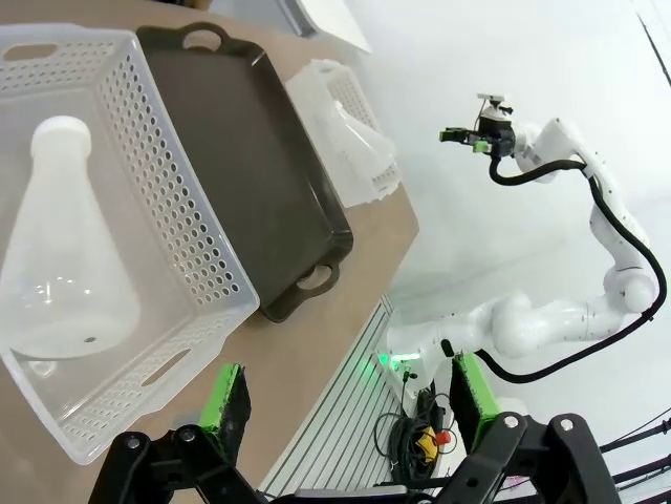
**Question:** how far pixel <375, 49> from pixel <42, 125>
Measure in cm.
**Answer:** around 139.8 centimeters

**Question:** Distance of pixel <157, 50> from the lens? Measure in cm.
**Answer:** around 38.9 centimeters

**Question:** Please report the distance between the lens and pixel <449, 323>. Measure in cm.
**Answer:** around 97.0 centimeters

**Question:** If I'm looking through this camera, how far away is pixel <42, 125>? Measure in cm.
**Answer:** around 21.1 centimeters

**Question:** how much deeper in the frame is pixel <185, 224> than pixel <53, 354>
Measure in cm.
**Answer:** around 11.8 centimeters

